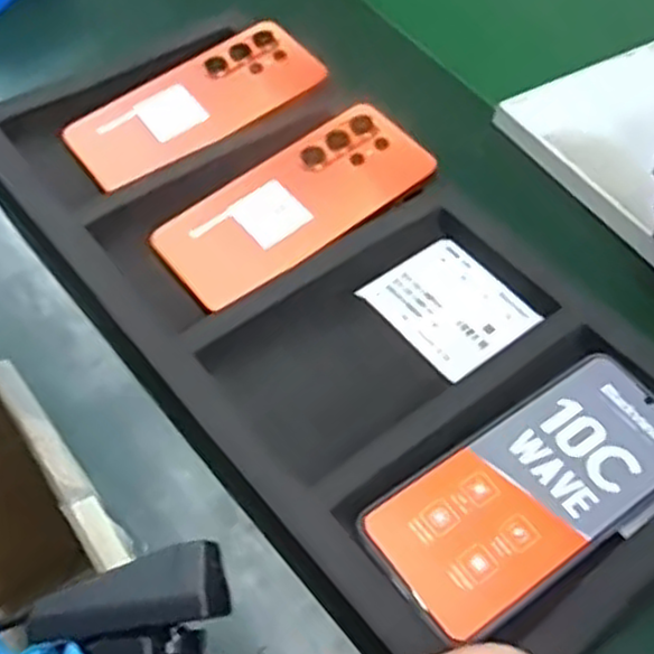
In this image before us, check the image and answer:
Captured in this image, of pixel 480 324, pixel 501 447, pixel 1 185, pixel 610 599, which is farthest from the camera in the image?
pixel 1 185

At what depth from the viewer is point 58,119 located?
56.2 cm

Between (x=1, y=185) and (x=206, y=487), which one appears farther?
(x=1, y=185)

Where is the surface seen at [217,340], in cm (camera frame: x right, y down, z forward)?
(-5.9, 0.8, 45.0)

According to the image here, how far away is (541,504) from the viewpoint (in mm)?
395

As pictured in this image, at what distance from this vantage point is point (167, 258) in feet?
1.61

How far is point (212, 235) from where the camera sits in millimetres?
500

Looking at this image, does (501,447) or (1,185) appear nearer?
(501,447)

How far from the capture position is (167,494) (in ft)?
1.41

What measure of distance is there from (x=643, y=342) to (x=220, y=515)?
24.7cm

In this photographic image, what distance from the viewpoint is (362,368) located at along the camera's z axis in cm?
45.8

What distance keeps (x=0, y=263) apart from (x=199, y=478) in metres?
0.20

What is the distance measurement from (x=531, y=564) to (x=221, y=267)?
0.785ft

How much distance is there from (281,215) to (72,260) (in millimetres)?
125

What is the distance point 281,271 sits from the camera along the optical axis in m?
0.48

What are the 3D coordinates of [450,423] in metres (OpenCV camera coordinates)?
(0.064, 0.050, 0.417)

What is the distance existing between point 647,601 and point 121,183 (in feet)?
1.26

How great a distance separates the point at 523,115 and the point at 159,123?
0.25 m

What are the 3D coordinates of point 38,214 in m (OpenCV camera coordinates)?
(-0.173, -0.067, 0.503)

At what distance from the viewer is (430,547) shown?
1.262ft

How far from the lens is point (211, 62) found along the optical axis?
22.87 inches

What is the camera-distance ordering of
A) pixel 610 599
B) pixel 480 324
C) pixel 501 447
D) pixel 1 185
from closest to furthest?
pixel 610 599 < pixel 501 447 < pixel 480 324 < pixel 1 185

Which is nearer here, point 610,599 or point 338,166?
point 610,599
